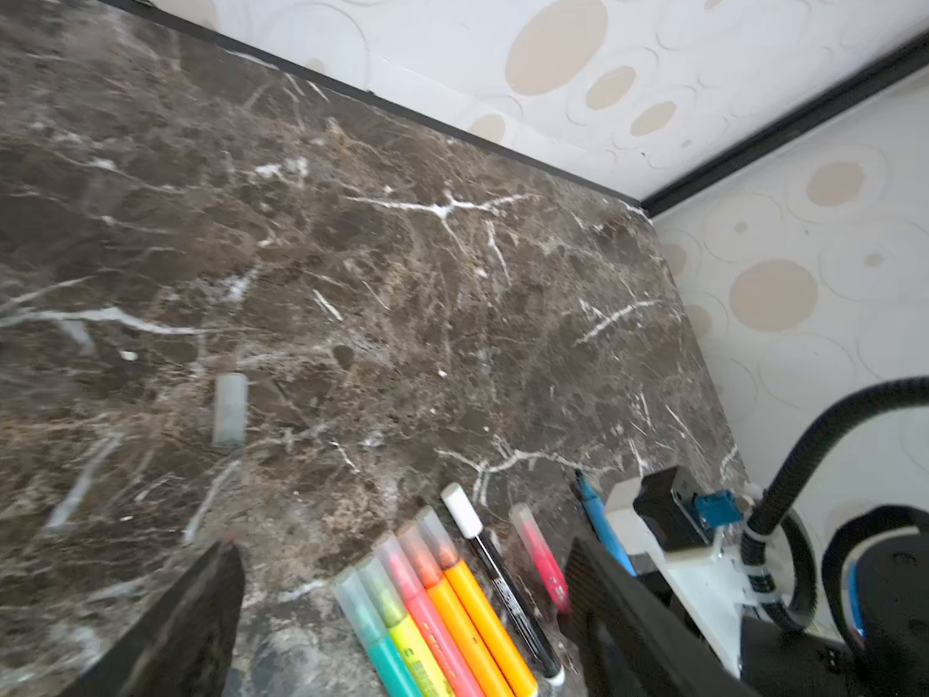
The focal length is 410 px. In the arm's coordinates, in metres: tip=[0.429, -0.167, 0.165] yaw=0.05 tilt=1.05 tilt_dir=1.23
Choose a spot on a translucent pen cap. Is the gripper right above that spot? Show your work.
Translucent pen cap: pixel (372, 573)
Spot straight below the gripper: (241, 556)
Error right in the picture: about 0.072 m
Error up in the picture: about -0.009 m
Picture right, in the arm's axes = (cos(yaw), sin(yaw)) = (cos(0.05), sin(0.05)) = (0.999, 0.050)
Picture up, in the arm's axes = (-sin(yaw), cos(yaw)) = (-0.050, 0.999)
Move = error right * picture right + error up * picture up = 0.072 * (0.999, 0.050) + (-0.009) * (-0.050, 0.999) = (0.072, -0.005) m
New position = tip + move = (0.429, -0.167) + (0.072, -0.005) = (0.501, -0.172) m
Length of the move = sqrt(0.072^2 + (-0.005)^2) = 0.072 m
Lined up (within 0.02 m)? 0.072 >= 0.02, so no
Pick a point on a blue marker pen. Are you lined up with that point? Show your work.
Blue marker pen: pixel (587, 495)
Spot straight below the gripper: (241, 556)
Error right in the picture: about 0.290 m
Error up in the picture: about 0.044 m
Picture right, in the arm's axes = (cos(yaw), sin(yaw)) = (cos(0.05), sin(0.05)) = (0.999, 0.050)
Picture up, in the arm's axes = (-sin(yaw), cos(yaw)) = (-0.050, 0.999)
Move = error right * picture right + error up * picture up = 0.290 * (0.999, 0.050) + 0.044 * (-0.050, 0.999) = (0.288, 0.058) m
New position = tip + move = (0.429, -0.167) + (0.288, 0.058) = (0.717, -0.109) m
Length of the move = sqrt(0.288^2 + 0.058^2) = 0.294 m
Lined up (within 0.02 m)? 0.294 >= 0.02, so no
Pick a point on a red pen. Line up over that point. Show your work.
Red pen: pixel (522, 518)
Spot straight below the gripper: (241, 556)
Error right in the picture: about 0.207 m
Error up in the picture: about 0.024 m
Picture right, in the arm's axes = (cos(yaw), sin(yaw)) = (cos(0.05), sin(0.05)) = (0.999, 0.050)
Picture up, in the arm's axes = (-sin(yaw), cos(yaw)) = (-0.050, 0.999)
Move = error right * picture right + error up * picture up = 0.207 * (0.999, 0.050) + 0.024 * (-0.050, 0.999) = (0.206, 0.034) m
New position = tip + move = (0.429, -0.167) + (0.206, 0.034) = (0.635, -0.133) m
Length of the move = sqrt(0.206^2 + 0.034^2) = 0.209 m
Lined up to begin with (within 0.02 m)? 0.209 >= 0.02, so no
